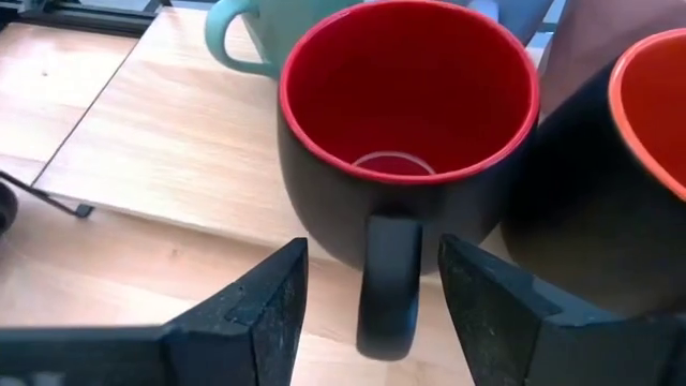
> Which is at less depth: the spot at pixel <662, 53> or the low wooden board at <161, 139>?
the spot at pixel <662, 53>
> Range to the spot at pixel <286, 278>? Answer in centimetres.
approximately 7.6 centimetres
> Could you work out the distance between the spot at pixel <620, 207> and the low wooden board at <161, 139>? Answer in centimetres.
approximately 26.4 centimetres
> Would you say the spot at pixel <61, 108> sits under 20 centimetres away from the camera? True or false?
false
